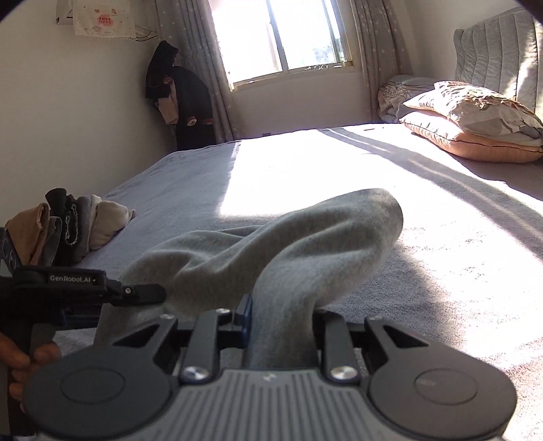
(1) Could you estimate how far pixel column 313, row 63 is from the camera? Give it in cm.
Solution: Approximately 210.8 centimetres.
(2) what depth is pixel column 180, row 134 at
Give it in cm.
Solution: 226.4 centimetres.
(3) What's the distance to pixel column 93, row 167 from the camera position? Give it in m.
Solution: Looks like 1.493 metres.
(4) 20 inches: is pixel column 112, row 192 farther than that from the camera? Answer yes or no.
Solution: Yes
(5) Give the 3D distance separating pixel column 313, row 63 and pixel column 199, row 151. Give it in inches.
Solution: Approximately 63.2 inches.
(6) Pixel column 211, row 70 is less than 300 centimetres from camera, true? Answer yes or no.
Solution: Yes
